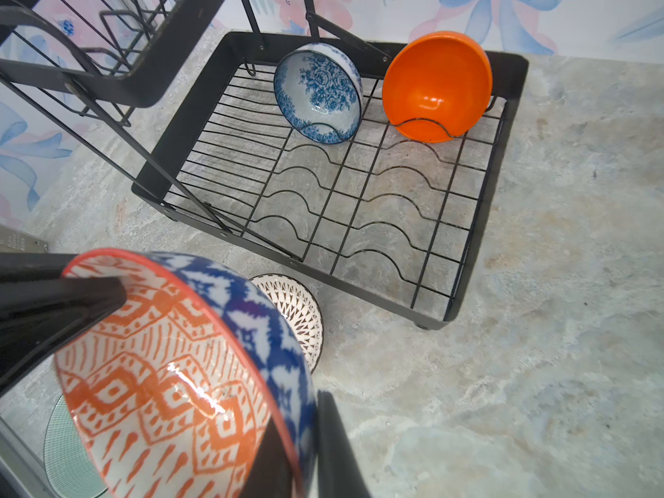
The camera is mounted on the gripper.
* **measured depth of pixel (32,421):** 33.1 centimeters
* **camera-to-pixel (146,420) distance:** 12.4 centimeters
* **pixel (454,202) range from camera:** 33.8 centimeters
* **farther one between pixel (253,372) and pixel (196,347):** Pixel (196,347)
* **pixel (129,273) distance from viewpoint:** 9.8 centimeters
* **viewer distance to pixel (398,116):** 35.9 centimeters
